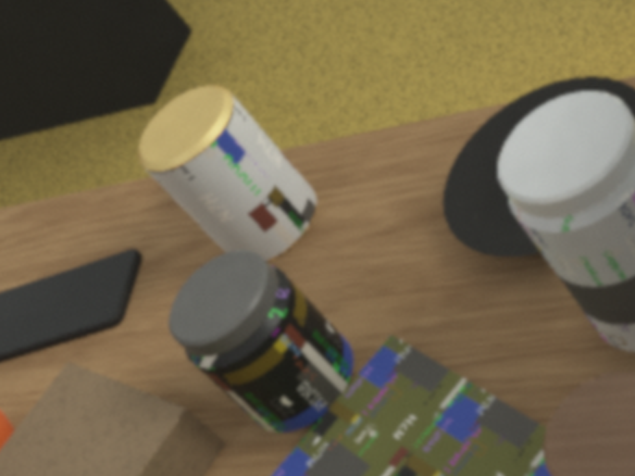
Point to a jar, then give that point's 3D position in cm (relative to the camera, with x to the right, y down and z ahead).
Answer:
(612, 220), at (14.0, -0.8, 61.3)

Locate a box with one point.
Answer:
(94, 466)

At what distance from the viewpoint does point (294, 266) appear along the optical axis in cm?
90.4

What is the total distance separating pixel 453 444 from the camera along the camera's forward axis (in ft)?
2.337

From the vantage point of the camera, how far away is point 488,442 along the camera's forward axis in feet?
2.295

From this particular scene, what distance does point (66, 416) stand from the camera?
2.836 feet

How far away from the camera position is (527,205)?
623 millimetres

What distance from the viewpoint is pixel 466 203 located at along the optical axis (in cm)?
82.5

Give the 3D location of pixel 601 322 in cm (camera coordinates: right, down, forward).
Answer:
(14.8, 4.5, 67.9)

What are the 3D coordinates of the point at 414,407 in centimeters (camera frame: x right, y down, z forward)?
(5.5, 9.5, 74.6)

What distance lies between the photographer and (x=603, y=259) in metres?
0.631

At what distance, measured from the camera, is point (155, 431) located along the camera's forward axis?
2.646 ft
